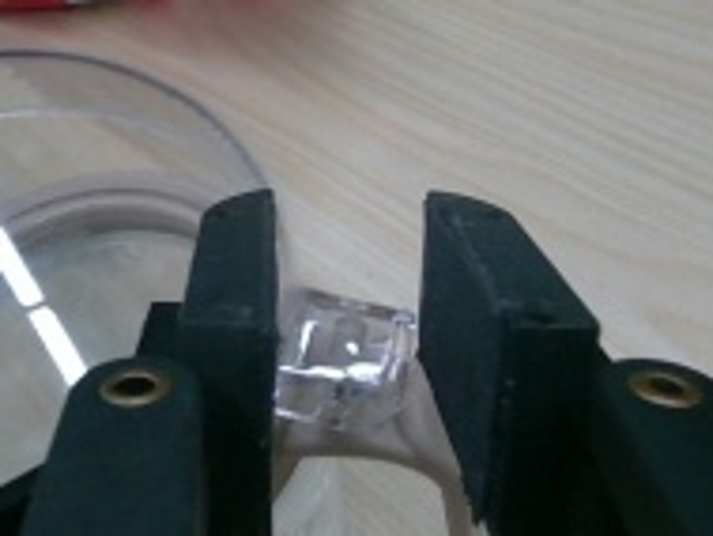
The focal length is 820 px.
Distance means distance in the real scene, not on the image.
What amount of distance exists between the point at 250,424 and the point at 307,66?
0.267 meters

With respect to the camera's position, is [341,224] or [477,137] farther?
[477,137]

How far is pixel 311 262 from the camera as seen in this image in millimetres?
262

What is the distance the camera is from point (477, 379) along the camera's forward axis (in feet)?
0.271

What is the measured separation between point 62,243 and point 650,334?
166 mm

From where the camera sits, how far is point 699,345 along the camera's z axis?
0.236 metres

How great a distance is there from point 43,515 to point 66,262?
96 millimetres

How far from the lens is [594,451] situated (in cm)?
7.3

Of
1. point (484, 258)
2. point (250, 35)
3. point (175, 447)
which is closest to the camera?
point (175, 447)

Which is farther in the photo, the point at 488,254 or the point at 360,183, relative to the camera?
the point at 360,183

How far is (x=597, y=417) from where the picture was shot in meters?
0.074

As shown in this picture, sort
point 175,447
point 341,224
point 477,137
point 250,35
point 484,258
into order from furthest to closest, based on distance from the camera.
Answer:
point 250,35
point 477,137
point 341,224
point 484,258
point 175,447

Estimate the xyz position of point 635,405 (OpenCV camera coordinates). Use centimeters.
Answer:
(2.3, 1.1, 7.1)

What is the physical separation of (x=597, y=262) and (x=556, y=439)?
186 mm

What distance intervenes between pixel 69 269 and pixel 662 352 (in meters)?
0.164

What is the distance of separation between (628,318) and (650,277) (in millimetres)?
17

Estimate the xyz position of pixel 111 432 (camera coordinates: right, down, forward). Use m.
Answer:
(-0.019, 0.013, 0.064)

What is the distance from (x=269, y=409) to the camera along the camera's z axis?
0.246ft

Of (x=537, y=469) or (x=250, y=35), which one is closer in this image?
(x=537, y=469)

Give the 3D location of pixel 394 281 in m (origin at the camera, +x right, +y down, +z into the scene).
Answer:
(0.011, 0.004, 0.256)

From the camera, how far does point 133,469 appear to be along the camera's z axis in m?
0.060

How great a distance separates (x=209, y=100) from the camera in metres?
0.316

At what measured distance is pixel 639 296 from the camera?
24.7 cm
